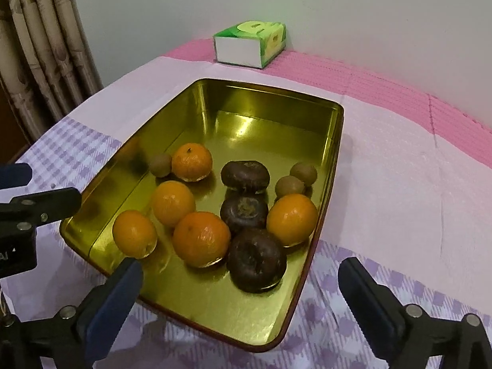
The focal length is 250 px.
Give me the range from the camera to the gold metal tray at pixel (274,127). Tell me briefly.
Close to 276 mm.
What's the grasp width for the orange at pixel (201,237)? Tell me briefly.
Maybe 39 mm.
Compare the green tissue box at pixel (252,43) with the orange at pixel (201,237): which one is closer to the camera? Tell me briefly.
The closer one is the orange.
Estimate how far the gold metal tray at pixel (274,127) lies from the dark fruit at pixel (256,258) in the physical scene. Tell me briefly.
I'd say 171 mm.
